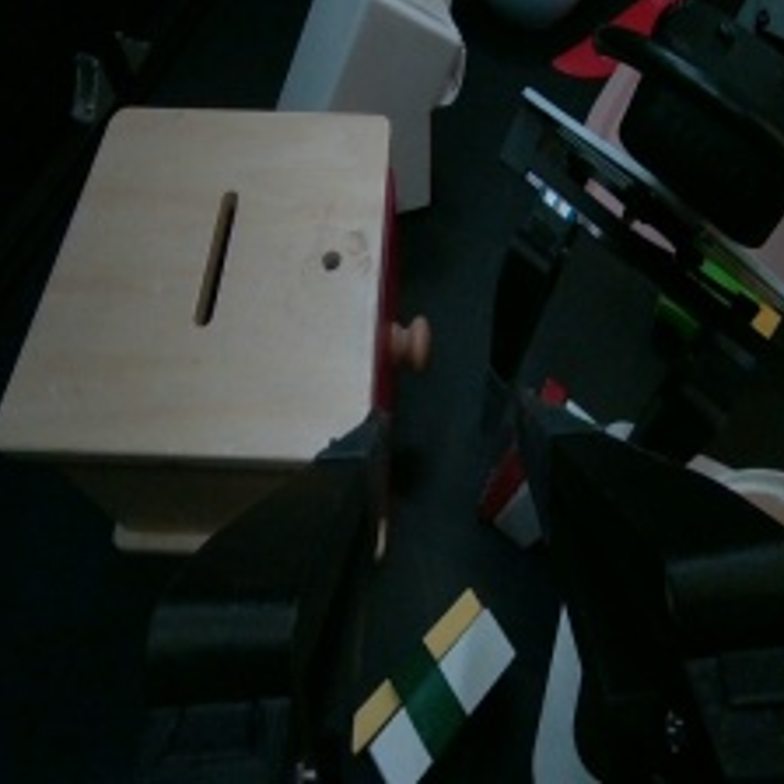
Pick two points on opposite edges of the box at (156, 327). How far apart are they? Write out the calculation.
True size ≈ 15.0 cm
Endpoints: (33, 323), (383, 337)
Size in the image = √((383 - 33)² + (337 - 323)²) = 350 px
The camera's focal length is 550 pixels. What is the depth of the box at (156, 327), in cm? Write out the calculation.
Distance = focal length × true size / size in the image = 550 × 15.0 / 350 = 23.6 cm
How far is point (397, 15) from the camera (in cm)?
30.5
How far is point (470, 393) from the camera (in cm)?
34.1
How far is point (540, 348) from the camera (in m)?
0.355
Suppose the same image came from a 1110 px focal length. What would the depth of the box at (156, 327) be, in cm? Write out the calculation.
Distance = focal length × true size / size in the image = 1110 × 15.0 / 350 = 47.6 cm
